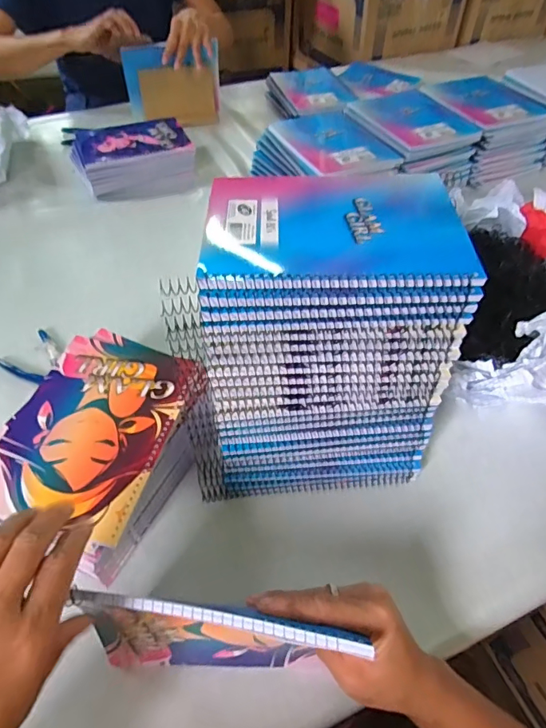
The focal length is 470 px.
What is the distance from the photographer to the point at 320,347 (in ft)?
1.181

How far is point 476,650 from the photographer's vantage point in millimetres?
927

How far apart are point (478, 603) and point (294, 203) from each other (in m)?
0.385

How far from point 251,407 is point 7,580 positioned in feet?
0.686

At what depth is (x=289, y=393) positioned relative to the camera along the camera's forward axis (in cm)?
39.0

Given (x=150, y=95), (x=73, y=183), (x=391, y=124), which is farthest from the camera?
(x=150, y=95)

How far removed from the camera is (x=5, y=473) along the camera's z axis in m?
0.406

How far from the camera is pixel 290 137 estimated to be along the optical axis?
2.611 feet

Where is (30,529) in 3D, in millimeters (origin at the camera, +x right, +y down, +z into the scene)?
(-137, 94, 266)

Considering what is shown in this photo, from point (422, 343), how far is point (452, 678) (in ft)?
0.775

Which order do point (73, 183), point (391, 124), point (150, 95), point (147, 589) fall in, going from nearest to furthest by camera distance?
point (147, 589)
point (391, 124)
point (73, 183)
point (150, 95)

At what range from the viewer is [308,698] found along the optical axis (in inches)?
14.61

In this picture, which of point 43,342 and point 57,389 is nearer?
point 57,389

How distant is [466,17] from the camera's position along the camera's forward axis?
1360mm

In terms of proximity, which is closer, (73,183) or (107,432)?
(107,432)

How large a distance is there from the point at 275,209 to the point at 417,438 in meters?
0.246

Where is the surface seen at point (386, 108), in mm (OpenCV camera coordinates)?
(204, -457, 842)

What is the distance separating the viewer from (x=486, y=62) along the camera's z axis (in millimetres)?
1232

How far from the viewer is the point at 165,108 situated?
3.385 feet

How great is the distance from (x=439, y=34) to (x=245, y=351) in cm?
145.9

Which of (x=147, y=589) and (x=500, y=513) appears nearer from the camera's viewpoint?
(x=147, y=589)

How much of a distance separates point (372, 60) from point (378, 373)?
4.143 ft

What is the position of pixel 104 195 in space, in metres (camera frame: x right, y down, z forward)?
(-0.306, -0.307, 0.856)
